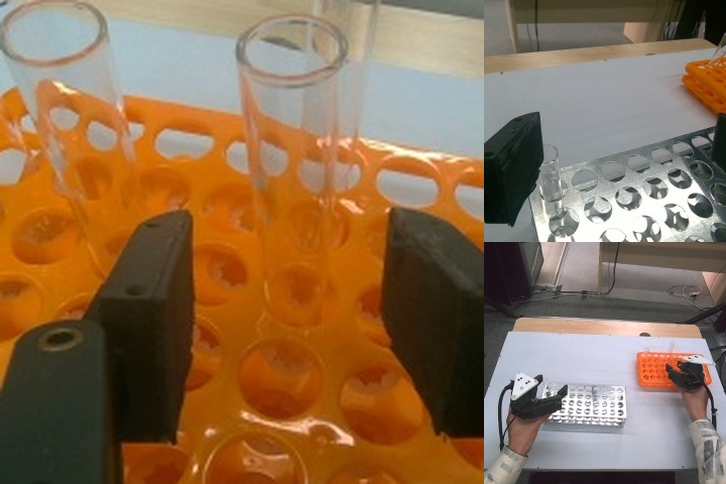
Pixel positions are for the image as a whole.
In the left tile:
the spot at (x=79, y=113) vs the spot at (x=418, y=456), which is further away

The spot at (x=418, y=456).

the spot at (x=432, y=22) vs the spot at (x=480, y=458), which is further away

The spot at (x=432, y=22).

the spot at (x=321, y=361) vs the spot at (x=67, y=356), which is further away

The spot at (x=321, y=361).

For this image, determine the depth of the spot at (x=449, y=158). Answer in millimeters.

About 156mm.

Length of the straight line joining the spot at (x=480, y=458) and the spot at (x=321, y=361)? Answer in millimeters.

About 37mm.

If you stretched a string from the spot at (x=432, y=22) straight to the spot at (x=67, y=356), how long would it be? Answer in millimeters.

About 343mm.

